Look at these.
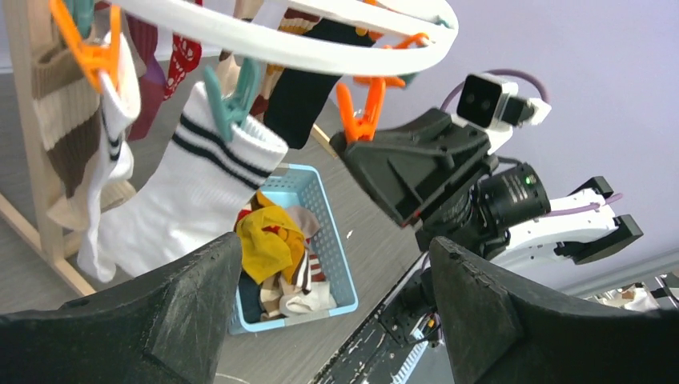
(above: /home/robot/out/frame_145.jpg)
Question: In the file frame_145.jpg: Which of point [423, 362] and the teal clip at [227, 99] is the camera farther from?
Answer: point [423, 362]

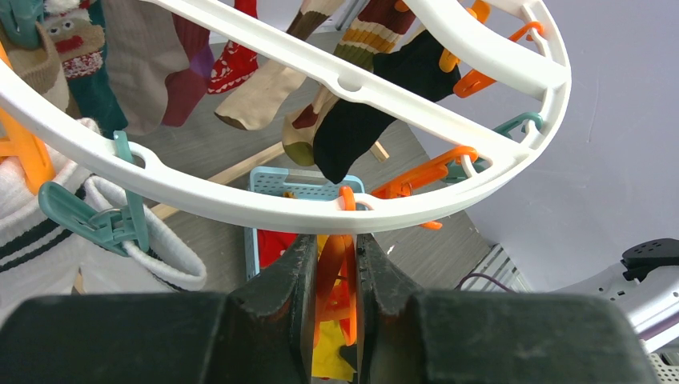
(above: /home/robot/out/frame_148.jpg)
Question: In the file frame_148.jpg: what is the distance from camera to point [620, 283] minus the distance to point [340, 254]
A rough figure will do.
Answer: 33 centimeters

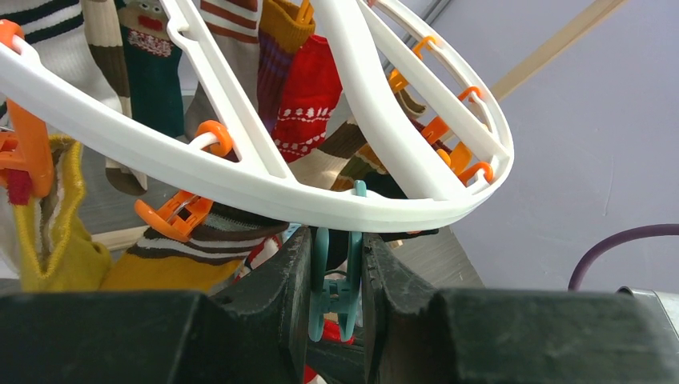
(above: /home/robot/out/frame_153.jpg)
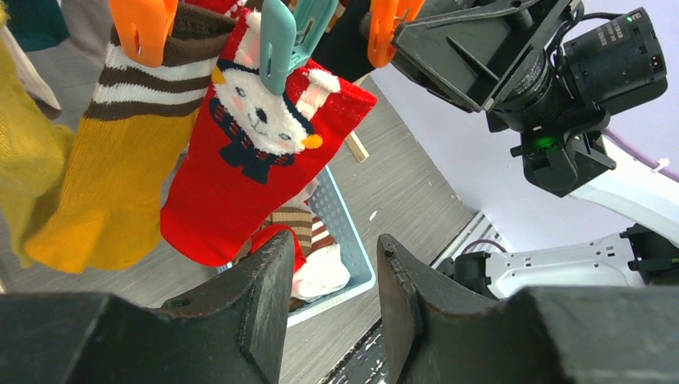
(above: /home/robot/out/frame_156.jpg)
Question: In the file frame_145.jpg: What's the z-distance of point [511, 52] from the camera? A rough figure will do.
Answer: 72 centimeters

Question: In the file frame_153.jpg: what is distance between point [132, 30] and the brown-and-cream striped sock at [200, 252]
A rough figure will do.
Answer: 27 centimeters

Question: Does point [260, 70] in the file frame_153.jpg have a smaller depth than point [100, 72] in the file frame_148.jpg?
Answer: no

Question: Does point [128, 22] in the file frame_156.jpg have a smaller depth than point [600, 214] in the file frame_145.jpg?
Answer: yes

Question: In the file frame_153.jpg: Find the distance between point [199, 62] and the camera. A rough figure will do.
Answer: 14 centimeters

